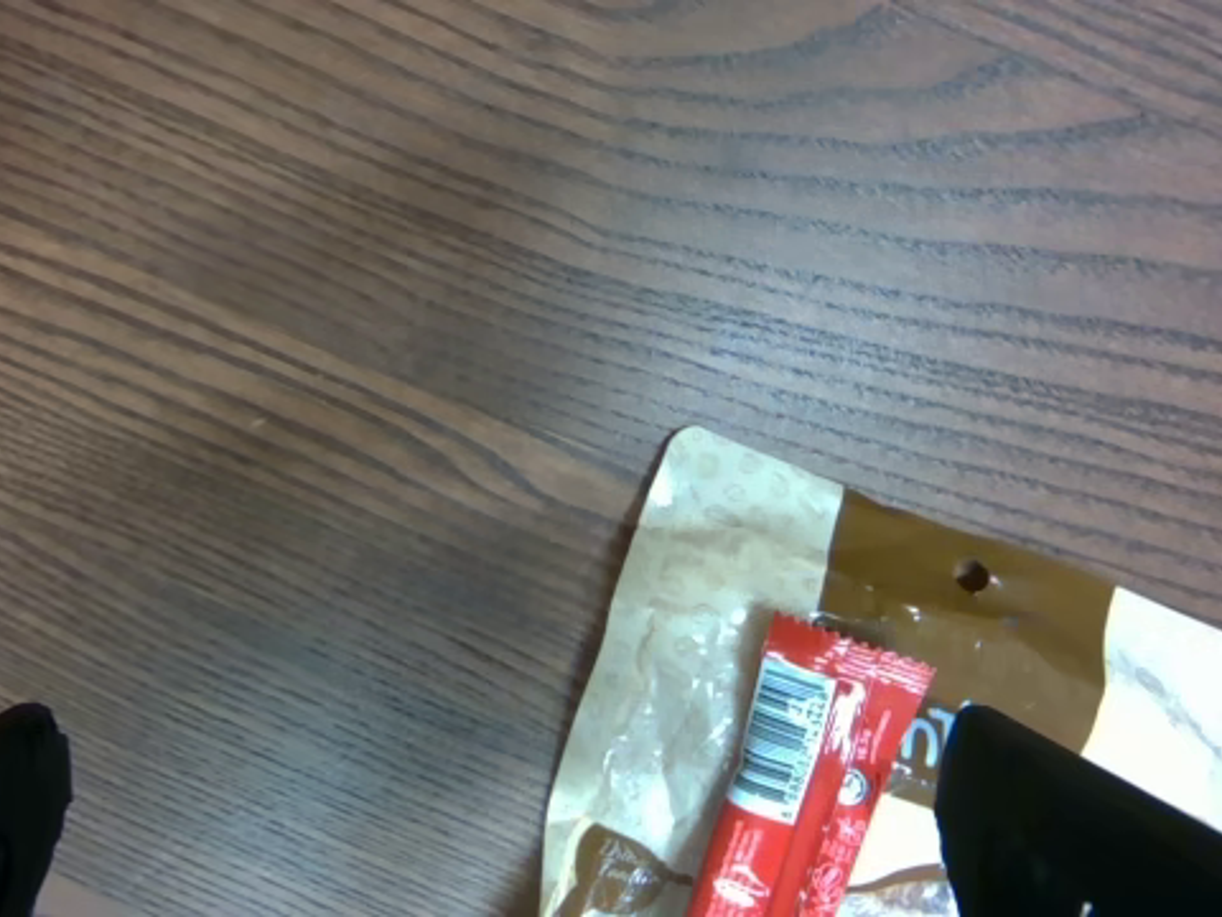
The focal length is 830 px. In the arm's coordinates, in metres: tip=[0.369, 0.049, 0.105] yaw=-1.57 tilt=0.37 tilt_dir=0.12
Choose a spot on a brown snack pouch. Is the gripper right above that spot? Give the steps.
Brown snack pouch: at (1052, 648)
Spot straight below the gripper: (509, 555)
Gap right in the picture: about 0.127 m
Gap up in the picture: about -0.017 m
Picture right, in the arm's axes = (cos(yaw), sin(yaw)) = (cos(-1.57), sin(-1.57)) = (0.001, -1.000)
Picture up, in the arm's axes = (-sin(yaw), cos(yaw)) = (1.000, 0.001)
Move = gap right * picture right + gap up * picture up = 0.127 * (0.001, -1.000) + (-0.017) * (1.000, 0.001) = (-0.017, -0.127) m
Target = tip + move = (0.369, 0.049) + (-0.017, -0.127) = (0.352, -0.078) m
Distance to move = sqrt((-0.017)^2 + (-0.127)^2) = 0.128 m
Lined up (within 0.02 m)? 0.128 >= 0.02, so no
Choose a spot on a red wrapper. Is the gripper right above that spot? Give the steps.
Red wrapper: at (841, 689)
Spot straight below the gripper: (509, 555)
Gap right in the picture: about 0.071 m
Gap up in the picture: about -0.020 m
Picture right, in the arm's axes = (cos(yaw), sin(yaw)) = (cos(-1.57), sin(-1.57)) = (0.001, -1.000)
Picture up, in the arm's axes = (-sin(yaw), cos(yaw)) = (1.000, 0.001)
Move = gap right * picture right + gap up * picture up = 0.071 * (0.001, -1.000) + (-0.020) * (1.000, 0.001) = (-0.020, -0.071) m
Target = tip + move = (0.369, 0.049) + (-0.020, -0.071) = (0.349, -0.022) m
Distance to move = sqrt((-0.020)^2 + (-0.071)^2) = 0.074 m
Lined up (within 0.02 m)? 0.074 >= 0.02, so no
